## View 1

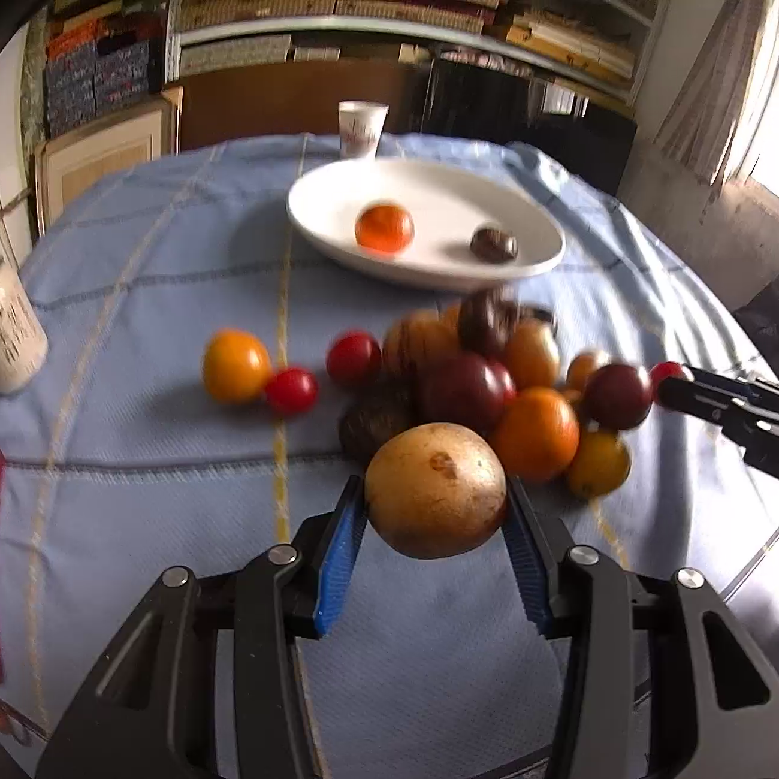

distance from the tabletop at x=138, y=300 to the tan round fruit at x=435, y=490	275 mm
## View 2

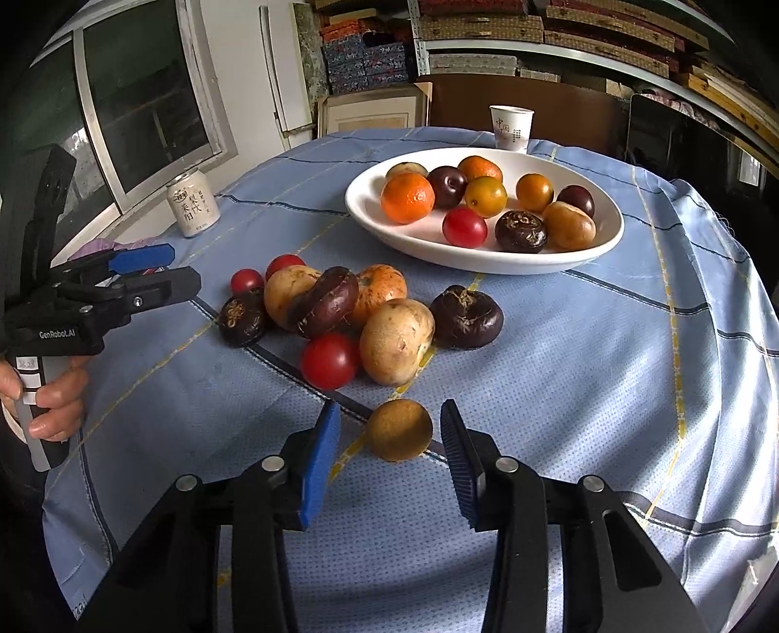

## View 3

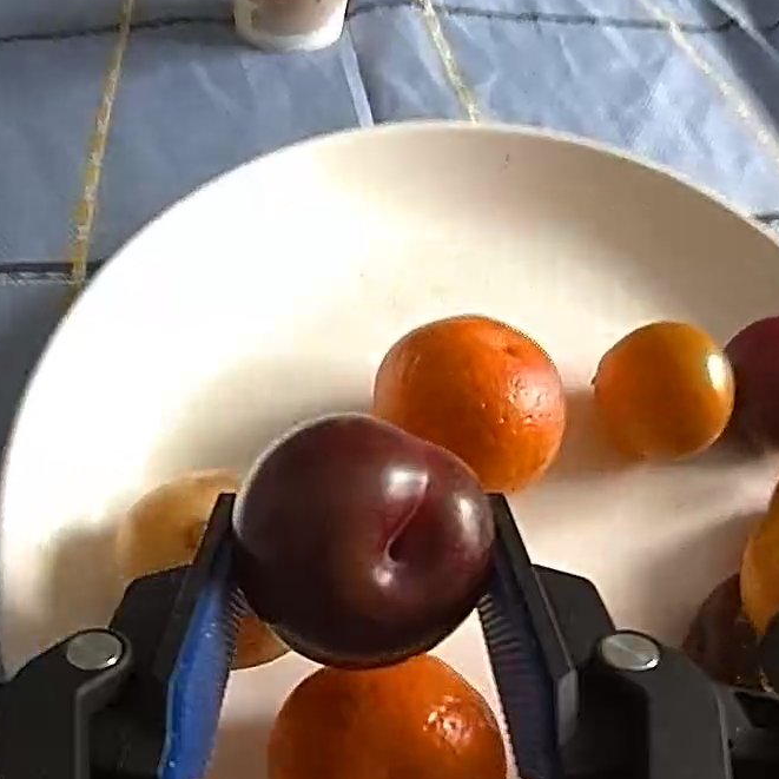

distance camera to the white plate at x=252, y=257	209 mm
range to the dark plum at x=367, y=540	94 mm
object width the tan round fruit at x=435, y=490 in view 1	43 mm
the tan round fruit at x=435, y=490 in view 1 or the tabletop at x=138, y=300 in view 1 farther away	the tabletop
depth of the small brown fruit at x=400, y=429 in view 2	117 mm
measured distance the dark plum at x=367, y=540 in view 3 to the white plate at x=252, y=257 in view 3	130 mm
